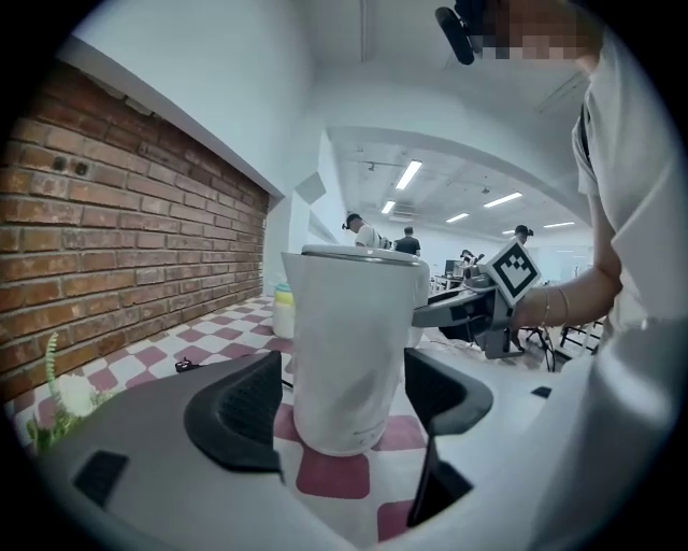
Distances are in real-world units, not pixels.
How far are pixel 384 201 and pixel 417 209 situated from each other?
1.089 m

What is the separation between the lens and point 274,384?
70 mm

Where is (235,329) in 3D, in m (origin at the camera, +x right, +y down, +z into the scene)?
(-0.339, 0.174, 0.438)

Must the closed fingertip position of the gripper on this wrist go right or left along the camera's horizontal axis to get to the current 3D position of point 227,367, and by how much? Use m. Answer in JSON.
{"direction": "left", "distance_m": 0.058}

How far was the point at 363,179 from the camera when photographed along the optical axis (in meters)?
3.693

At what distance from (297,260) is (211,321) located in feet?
1.803

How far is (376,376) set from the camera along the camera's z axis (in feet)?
0.436

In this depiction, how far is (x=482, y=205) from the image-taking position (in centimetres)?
375.6

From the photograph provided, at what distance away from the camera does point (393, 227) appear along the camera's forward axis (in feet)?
15.838

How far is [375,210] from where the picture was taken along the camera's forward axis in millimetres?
4802

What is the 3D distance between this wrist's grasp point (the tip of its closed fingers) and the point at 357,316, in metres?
0.024

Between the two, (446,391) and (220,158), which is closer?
(446,391)

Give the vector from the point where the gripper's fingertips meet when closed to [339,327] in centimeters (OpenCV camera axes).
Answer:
(-1.2, -1.1, 1.6)

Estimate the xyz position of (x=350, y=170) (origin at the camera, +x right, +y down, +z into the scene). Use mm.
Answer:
(148, -2362, 3330)

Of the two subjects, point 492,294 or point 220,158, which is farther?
point 220,158

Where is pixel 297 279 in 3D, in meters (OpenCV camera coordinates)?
(-0.043, 0.005, 0.143)

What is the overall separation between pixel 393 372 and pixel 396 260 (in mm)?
111

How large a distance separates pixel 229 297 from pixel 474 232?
6.409m

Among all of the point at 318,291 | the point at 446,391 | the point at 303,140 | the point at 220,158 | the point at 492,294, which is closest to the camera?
the point at 446,391

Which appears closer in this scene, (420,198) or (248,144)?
(248,144)

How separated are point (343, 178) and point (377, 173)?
0.859m

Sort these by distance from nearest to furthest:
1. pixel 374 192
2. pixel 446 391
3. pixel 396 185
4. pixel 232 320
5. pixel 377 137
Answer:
1. pixel 446 391
2. pixel 232 320
3. pixel 377 137
4. pixel 396 185
5. pixel 374 192

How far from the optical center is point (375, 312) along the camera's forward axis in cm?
12.8

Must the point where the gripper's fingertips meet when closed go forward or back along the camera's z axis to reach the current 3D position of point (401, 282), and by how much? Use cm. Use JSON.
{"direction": "forward", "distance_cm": 2.4}

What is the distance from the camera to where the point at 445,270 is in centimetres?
406.5

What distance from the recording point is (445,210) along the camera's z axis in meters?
4.558

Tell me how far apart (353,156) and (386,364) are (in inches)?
140.73
